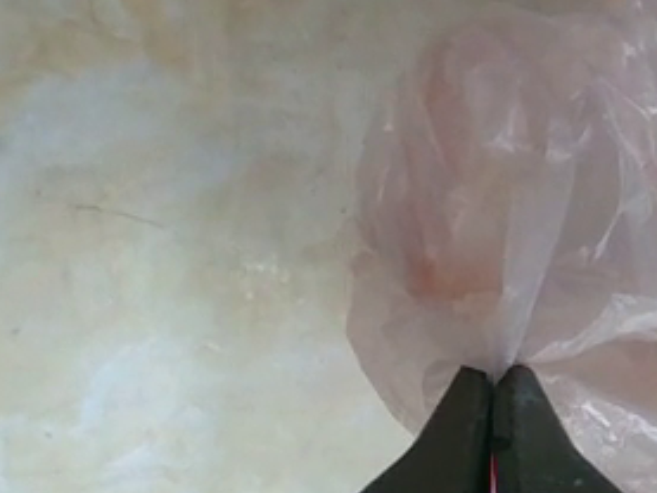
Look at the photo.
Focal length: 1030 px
Identify whichever of the point at x=288, y=342 and the point at x=584, y=138 lies farther from the camera.
point at x=288, y=342
From this vantage point, how far off is the point at x=281, y=297, in centimeters? Digits only.
24.3
In three-dimensional space, how far apart are the point at x=527, y=401 and the point at x=281, y=297, in centimeters? Digits only.
12.3
The point at x=375, y=439 or the point at x=527, y=401: which one is farther away from the camera?
point at x=375, y=439
camera to the point at x=461, y=152 distance pls
Use centimeters. Digits only.
14.3
Could you work out the distance between the point at x=620, y=162 and the point at x=584, y=138, in centimeters? Digits only.
1.2
